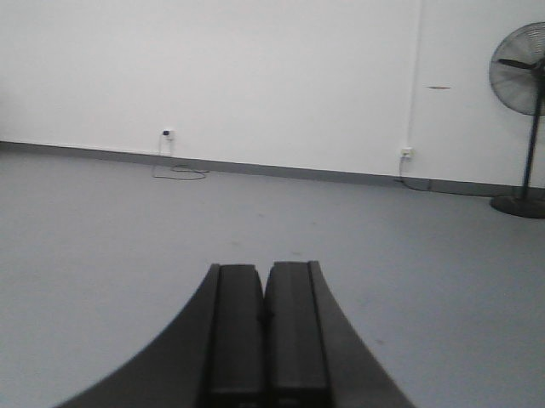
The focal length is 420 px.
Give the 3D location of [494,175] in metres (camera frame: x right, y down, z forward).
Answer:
(1.628, -0.069, 2.977)

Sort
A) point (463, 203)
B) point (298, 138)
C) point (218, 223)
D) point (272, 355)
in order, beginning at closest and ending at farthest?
point (272, 355) → point (218, 223) → point (463, 203) → point (298, 138)

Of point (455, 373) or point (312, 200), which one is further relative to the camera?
point (312, 200)

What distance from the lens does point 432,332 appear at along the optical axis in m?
1.574

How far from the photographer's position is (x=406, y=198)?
296.8 centimetres

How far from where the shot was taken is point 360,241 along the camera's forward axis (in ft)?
7.569

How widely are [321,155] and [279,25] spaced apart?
102.2 centimetres

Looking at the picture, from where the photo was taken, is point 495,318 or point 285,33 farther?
point 285,33

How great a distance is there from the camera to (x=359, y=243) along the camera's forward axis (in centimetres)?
228.3

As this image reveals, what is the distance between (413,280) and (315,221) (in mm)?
765

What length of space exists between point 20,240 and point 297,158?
198.1 cm

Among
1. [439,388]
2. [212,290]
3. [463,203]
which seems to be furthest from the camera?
[463,203]

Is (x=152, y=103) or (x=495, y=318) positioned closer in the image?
(x=495, y=318)

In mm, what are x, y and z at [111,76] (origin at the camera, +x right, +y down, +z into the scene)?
(-1266, -914, 3554)

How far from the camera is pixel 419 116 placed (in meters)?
3.018

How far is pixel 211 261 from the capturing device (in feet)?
6.601

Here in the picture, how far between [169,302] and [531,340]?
138.0cm

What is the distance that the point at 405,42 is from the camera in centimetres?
291.6

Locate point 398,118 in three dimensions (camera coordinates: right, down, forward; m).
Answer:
(0.983, -0.486, 3.063)

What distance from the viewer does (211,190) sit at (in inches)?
122.02

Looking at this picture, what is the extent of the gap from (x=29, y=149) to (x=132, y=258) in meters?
2.617

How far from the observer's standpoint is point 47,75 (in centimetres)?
370.9

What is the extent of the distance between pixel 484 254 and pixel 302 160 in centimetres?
153.5
